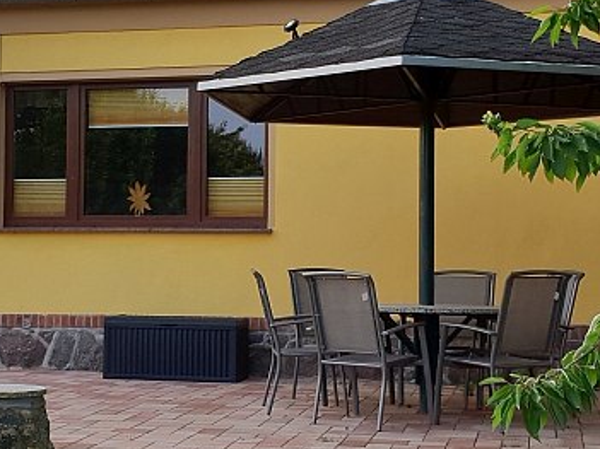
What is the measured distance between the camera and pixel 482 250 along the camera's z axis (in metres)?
9.64

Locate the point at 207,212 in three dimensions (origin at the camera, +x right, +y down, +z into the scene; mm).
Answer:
(-757, -98, 10049)

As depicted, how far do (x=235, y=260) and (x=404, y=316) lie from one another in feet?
8.74

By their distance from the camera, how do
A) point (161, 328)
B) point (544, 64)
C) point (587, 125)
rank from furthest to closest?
1. point (161, 328)
2. point (544, 64)
3. point (587, 125)

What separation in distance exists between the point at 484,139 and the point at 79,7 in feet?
11.4

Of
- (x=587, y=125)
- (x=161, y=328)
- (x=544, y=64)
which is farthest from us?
(x=161, y=328)

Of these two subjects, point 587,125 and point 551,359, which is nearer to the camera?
point 587,125

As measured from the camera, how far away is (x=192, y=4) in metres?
9.96

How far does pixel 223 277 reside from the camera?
9.90 meters

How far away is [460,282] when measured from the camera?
8989 millimetres

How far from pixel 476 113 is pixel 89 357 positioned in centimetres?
375

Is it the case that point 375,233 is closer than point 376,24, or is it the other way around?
point 376,24

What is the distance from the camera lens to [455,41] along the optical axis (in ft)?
21.9

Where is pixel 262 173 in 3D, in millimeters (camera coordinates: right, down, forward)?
(-310, -417, 10008)

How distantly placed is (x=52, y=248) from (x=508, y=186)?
12.2 ft

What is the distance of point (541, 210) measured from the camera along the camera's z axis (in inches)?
376

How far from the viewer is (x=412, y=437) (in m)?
6.54

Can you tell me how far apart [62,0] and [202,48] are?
1.25 metres

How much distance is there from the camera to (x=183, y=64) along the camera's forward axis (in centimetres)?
996

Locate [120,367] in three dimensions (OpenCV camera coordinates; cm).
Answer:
(-139, 111, 952)

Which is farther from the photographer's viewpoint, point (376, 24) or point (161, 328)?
point (161, 328)

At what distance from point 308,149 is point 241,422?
331 centimetres

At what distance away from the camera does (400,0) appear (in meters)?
7.52
